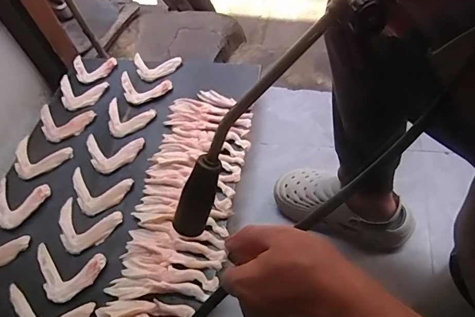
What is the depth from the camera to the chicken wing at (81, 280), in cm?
68.2
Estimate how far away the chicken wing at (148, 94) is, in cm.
94.2
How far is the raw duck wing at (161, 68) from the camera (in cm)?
97.8
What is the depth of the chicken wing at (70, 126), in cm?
89.1
